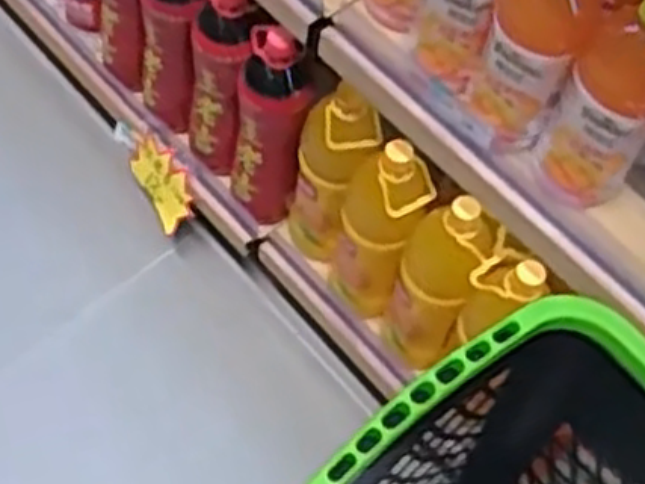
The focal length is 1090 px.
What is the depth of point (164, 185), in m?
1.506
